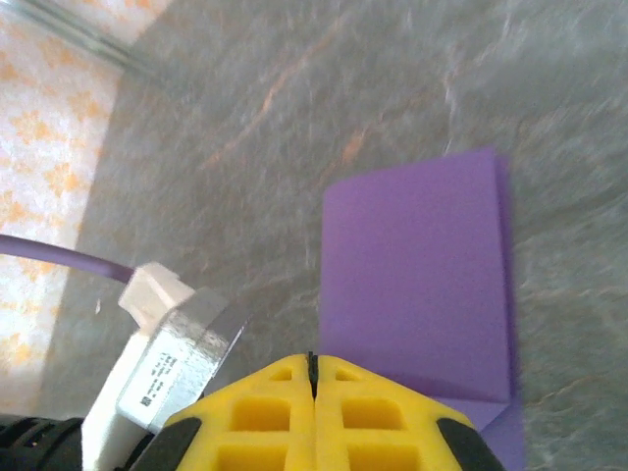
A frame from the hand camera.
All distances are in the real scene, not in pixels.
The distance from pixel (144,180) to pixel (167,132) is 63 mm.
Measured in 3D, the distance from pixel (142,287) to pixel (82,275) is 464 mm.
Measured from the camera, the farther of pixel (398,272) and pixel (144,180) is pixel (144,180).
The direct distance between pixel (398,272) and pixel (559,433) works out to 85 mm.
Between pixel (167,132) and pixel (142,287), the one that lies farther from the camera is pixel (167,132).
